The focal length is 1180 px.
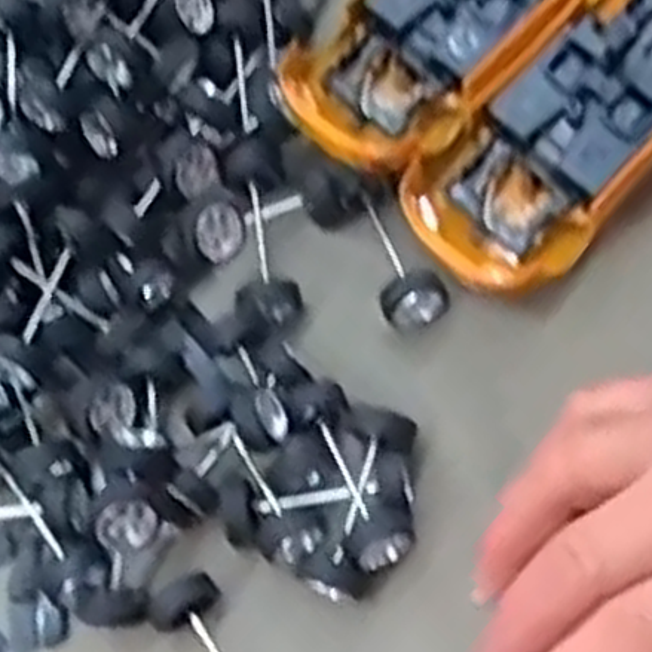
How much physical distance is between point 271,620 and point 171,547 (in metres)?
0.04

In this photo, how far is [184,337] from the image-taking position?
376 millimetres

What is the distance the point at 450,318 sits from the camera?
35.7cm

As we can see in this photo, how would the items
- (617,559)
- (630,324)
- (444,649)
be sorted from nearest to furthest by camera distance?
1. (617,559)
2. (444,649)
3. (630,324)

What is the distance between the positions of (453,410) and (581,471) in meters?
0.07

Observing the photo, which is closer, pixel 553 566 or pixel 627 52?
pixel 553 566

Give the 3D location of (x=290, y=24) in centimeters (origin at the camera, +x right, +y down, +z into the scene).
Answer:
(-1.2, -10.1, 39.7)

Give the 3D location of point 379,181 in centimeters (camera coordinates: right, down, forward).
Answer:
(1.7, -4.5, 36.9)

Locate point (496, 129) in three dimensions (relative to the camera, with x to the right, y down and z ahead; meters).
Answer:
(0.053, -0.061, 0.361)

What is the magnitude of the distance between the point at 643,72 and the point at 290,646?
20.2 centimetres

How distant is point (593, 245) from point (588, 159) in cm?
2.6

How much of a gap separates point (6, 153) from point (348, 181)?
0.10 meters

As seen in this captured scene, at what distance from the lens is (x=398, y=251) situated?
0.36m

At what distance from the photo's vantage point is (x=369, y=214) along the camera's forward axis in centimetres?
37.2

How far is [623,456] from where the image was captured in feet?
0.91

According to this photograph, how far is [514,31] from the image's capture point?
36.4 centimetres

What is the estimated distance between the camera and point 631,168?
1.145 ft

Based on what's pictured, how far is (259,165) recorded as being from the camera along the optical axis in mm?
374

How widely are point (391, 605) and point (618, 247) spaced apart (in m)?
0.13

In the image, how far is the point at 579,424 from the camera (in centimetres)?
29.2

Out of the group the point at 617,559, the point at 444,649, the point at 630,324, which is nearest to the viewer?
the point at 617,559

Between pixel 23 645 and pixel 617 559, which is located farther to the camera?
pixel 23 645

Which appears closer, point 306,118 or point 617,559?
point 617,559
